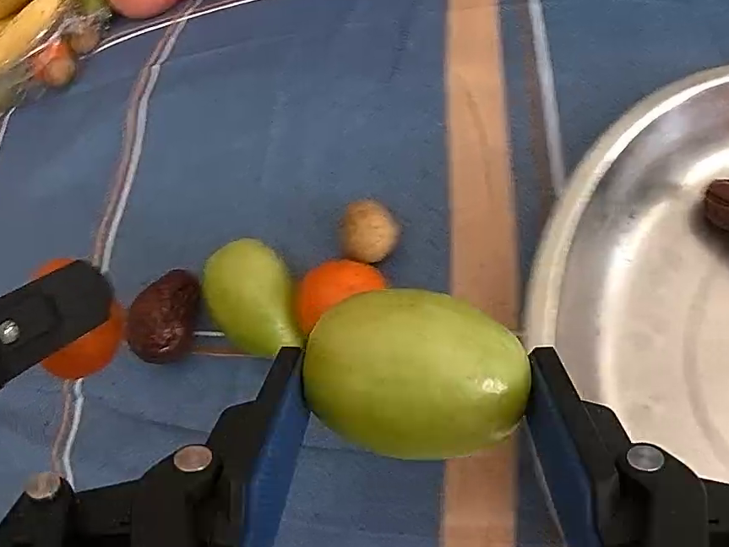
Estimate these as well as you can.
After a vertical flip of this frame, where would the steel bowl at [726, 357] appear: left or right?
right
Which would a tape measure from the camera show a smaller reading for, the green fruit at [407, 372] or the orange at [332, 281]?
the green fruit
